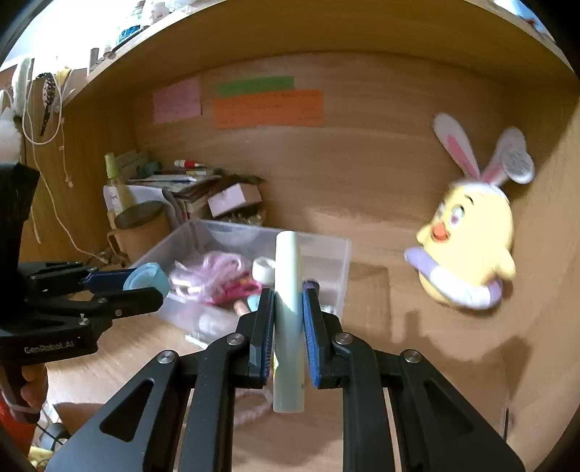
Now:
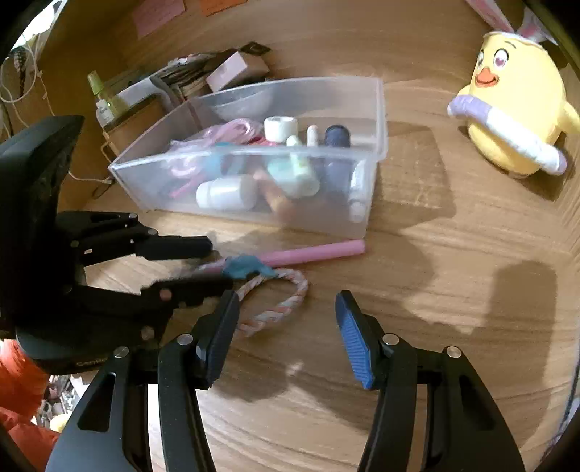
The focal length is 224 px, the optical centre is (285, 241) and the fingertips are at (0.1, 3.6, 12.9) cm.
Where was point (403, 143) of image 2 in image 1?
[361, 288]
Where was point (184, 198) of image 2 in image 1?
[187, 319]
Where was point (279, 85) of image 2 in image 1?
[268, 231]
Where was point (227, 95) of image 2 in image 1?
[224, 226]
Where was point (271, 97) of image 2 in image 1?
[261, 236]
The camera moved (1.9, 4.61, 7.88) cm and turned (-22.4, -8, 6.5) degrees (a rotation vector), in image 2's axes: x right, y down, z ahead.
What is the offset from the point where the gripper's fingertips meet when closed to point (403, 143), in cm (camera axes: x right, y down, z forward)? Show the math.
Match in image 1: (361, 288)
Lens distortion: too large to triangulate
Estimated depth ≈ 21.5 cm
Right of the camera ≈ 13.6 cm
Down from the camera ≈ -11.2 cm
From the fingertips = (right, down, depth) - fingertips = (13.6, -11.2, 21.5) - (0.1, 3.6, 12.9) = (13.5, -14.8, 8.6) cm
Would the fingertips close on that exact spot? no
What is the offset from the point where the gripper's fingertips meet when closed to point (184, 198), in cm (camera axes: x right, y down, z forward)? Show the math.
Match in image 1: (187, 319)
Lens distortion: large, but it has little effect on this depth
With the camera's turn undone = (187, 319) rotated by (22.4, 8, -6.5) degrees = (231, 235)
Disparity in x = 231 - 184 = 47 px
Pixels from centre = 231 - 285 = -54 px
Depth = (focal length · move right - pixels from centre · move ahead) / disparity = (224 · 1.9 - (-54) · 7.88) / 47 = (425.6 - (-425.52)) / 47 = 851.12 / 47 = 18.1 cm
Right of the camera ≈ -8.9 cm
Down from the camera ≈ -3.8 cm
From the fingertips = (right, down, depth) - fingertips = (-8.9, -3.8, 18.1) - (0.1, 3.6, 12.9) = (-9.0, -7.4, 5.2) cm
Would the fingertips close on that exact spot? no
